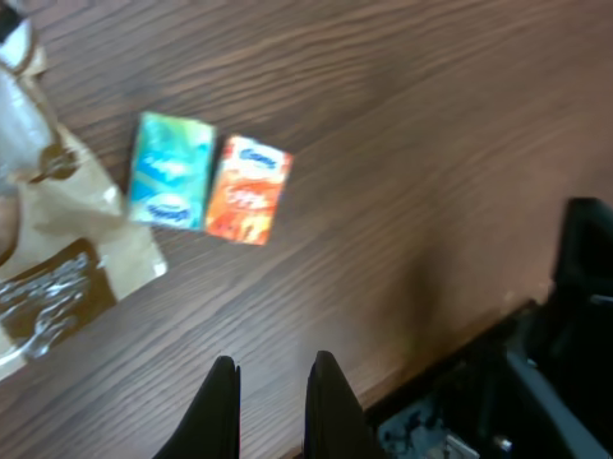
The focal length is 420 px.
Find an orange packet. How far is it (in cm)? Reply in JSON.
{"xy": [254, 166], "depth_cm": 29.7}
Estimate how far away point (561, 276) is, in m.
0.25
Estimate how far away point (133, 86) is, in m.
0.28
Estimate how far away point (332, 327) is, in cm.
39.1
